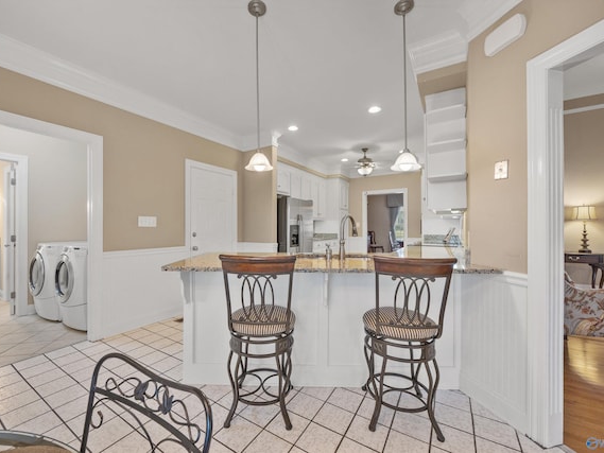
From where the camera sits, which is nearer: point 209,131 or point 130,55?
point 130,55

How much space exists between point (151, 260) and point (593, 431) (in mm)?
3905

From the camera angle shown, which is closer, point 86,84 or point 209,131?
point 86,84

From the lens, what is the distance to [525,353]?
1727 millimetres

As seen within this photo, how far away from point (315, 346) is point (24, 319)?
3.83 metres

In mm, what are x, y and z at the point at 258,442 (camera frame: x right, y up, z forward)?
(-240, -1173, 1548)

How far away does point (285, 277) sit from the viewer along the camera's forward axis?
210 centimetres

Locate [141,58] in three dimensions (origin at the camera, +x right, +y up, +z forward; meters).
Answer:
(-1.46, 1.52, 2.55)

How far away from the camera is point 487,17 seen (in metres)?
2.00

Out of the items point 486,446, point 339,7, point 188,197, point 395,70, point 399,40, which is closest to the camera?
point 486,446

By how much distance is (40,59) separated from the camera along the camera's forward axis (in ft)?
7.90

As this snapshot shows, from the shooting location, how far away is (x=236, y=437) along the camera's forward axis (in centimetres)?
159

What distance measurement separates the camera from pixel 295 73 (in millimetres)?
2849

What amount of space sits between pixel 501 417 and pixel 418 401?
464 mm

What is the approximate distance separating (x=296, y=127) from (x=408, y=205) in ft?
11.4

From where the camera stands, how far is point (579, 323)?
7.67ft

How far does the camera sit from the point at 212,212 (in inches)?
167

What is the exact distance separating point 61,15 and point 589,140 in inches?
211

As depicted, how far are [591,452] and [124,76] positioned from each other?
4.46 m

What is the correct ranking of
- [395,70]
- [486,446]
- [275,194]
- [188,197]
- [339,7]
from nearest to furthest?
[486,446], [339,7], [395,70], [188,197], [275,194]

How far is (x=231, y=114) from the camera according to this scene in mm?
3803

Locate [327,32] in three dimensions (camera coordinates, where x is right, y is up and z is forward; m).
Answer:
(0.19, 1.51, 2.25)
